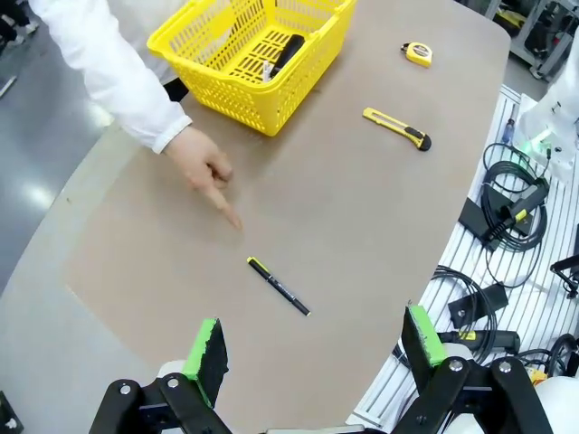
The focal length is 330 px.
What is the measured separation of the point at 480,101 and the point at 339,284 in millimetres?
517

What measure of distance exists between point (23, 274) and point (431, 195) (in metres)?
2.048

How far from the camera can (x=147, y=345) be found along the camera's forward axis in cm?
49.5

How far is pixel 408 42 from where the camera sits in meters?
0.670

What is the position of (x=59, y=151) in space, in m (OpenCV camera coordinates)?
(-1.468, -0.440, 1.713)

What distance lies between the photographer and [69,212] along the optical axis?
157.0 centimetres

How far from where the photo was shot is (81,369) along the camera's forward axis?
1.296 meters

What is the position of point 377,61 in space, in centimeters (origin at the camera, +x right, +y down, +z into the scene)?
(19.8, -35.0, 64.9)

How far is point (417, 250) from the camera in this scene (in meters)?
0.524

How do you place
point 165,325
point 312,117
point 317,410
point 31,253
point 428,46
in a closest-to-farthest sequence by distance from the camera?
point 317,410
point 165,325
point 312,117
point 428,46
point 31,253

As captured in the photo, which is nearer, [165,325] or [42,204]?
[165,325]

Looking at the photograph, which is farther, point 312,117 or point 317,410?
point 312,117

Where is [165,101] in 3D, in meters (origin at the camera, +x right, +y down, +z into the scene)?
(-0.192, -0.185, 0.465)

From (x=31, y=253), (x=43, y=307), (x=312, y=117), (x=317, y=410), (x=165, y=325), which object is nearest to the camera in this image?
(x=317, y=410)

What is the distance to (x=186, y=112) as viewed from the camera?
628 millimetres

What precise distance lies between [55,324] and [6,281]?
548 mm

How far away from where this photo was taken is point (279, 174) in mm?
575

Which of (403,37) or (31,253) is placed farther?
(31,253)

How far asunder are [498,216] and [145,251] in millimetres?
762

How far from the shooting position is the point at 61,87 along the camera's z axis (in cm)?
190.3

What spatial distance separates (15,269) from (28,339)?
43.1 centimetres

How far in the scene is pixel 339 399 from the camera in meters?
0.458

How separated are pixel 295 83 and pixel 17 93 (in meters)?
2.866
